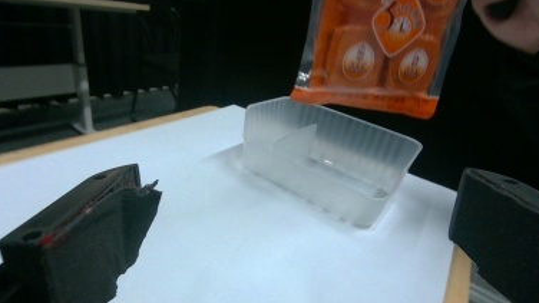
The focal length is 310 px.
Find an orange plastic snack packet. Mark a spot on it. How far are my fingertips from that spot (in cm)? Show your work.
Where the fingertips would meet: at (294, 187), depth ≈ 11.4 cm
Orange plastic snack packet: at (380, 39), depth ≈ 31.9 cm
Ahead = object depth - fingertip depth = 31.9 - 11.4 = 20.5 cm
Right of the fingertips ≈ 10.6 cm
Down from the fingertips ≈ -13.9 cm
Straight-line distance = sqrt(ahead^2 + right^2 + down^2) = sqrt(20.5^2 + 10.6^2 + (-13.9)^2) = 26.9 cm
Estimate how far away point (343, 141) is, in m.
0.509
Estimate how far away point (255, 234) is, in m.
0.355
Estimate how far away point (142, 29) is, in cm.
239.4
